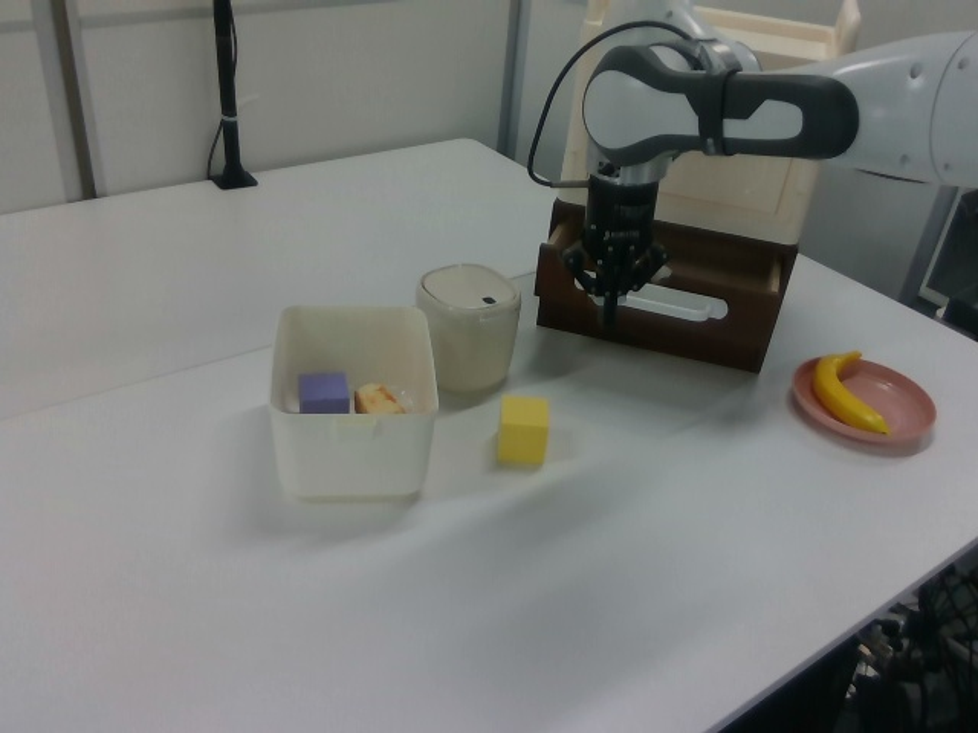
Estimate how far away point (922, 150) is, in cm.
66.2
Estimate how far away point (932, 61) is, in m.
0.650
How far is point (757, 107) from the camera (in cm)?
71.1
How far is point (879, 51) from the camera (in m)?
0.685
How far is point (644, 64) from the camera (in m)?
0.780
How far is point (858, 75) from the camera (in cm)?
67.3
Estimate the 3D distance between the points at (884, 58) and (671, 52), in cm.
19.2
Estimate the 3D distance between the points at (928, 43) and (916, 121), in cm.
6.1
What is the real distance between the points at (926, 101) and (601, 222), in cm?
38.8
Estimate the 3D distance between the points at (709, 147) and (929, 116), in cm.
16.6
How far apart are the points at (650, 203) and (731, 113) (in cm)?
25.2
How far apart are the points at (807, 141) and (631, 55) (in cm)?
18.0
